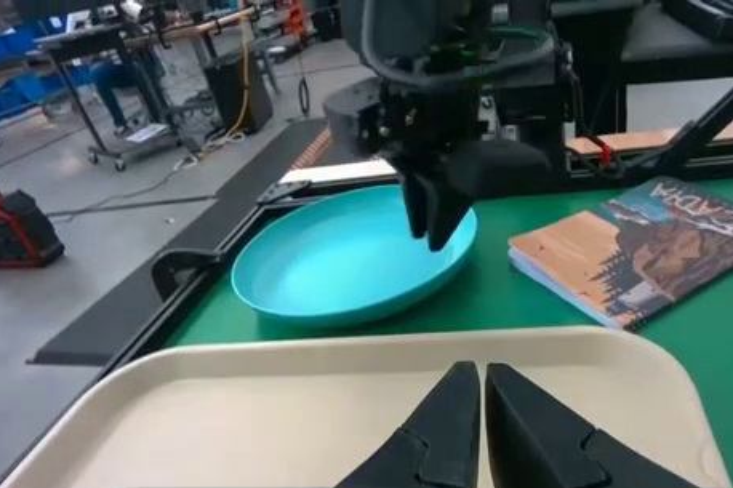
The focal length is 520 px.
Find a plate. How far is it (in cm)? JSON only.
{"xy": [332, 269], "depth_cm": 55.8}
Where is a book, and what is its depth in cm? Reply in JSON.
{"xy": [628, 255], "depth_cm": 47.7}
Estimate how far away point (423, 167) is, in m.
0.37
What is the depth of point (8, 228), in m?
2.68
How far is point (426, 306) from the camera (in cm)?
47.8
